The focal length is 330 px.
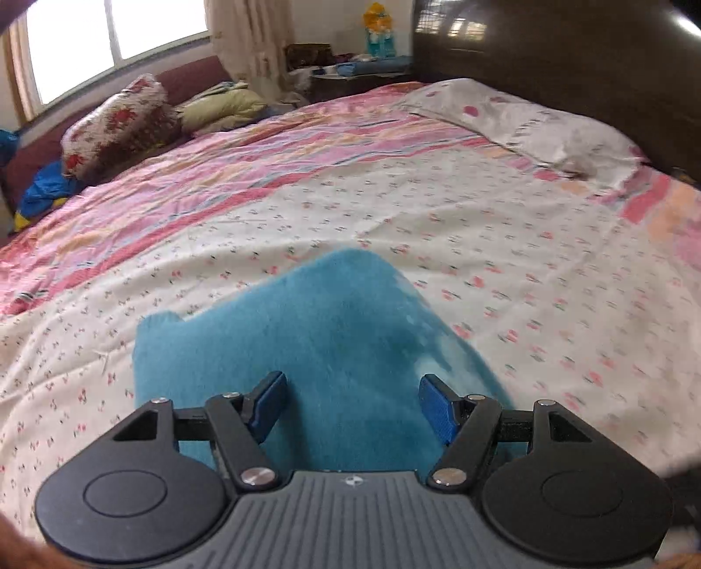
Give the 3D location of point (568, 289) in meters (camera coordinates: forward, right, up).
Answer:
(0.293, 0.230, 0.016)

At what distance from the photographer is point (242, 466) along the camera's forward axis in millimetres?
63

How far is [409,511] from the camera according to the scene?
1.98 inches

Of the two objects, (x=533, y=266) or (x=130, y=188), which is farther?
(x=130, y=188)

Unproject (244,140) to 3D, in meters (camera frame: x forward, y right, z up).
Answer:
(0.731, -0.278, 0.418)

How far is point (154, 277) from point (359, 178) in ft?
1.141

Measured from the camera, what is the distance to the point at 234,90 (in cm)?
121.7

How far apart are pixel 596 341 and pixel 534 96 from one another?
93.7cm

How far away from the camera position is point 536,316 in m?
0.270

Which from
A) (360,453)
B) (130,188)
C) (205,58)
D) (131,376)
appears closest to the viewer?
(360,453)

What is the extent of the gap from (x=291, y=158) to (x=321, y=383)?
0.554 metres

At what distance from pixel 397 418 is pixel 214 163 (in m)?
0.716

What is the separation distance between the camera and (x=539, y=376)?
0.736 feet

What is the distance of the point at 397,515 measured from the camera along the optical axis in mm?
49

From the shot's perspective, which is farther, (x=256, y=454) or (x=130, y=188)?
(x=130, y=188)

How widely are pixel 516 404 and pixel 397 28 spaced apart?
1.838 m

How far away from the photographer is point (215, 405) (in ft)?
0.303

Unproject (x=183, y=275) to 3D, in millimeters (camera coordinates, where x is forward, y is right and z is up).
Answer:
(365, -210, 34)

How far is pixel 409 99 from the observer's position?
2.677 feet

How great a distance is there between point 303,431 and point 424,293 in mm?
202

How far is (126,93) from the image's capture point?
3.236 feet

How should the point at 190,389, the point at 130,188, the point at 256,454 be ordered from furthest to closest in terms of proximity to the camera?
the point at 130,188 → the point at 190,389 → the point at 256,454

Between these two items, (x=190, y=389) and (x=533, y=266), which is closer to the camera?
(x=190, y=389)
